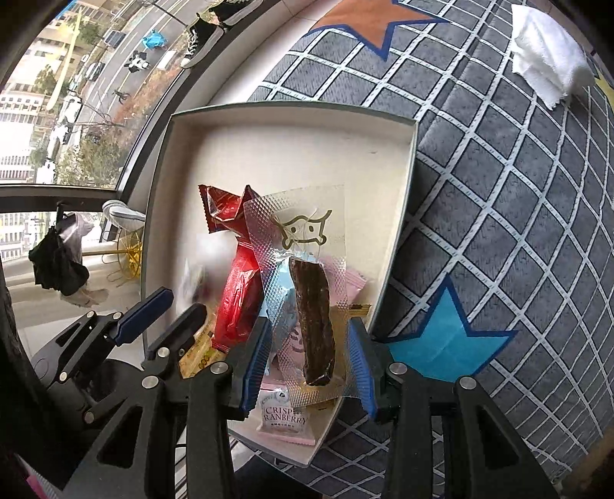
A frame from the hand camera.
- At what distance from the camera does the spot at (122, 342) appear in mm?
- 108 millimetres
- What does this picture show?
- A black gripper with blue-lined fingers is over a pale box of wrapped snacks, which sits on a grey checked cloth with coloured stars beside a window.
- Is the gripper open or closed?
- Open
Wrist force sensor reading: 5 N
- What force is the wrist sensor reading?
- 5 N
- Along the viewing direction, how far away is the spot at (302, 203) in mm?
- 108 millimetres
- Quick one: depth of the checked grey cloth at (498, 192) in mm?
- 121 millimetres
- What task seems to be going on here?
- Picking up or placing a wrapped snack
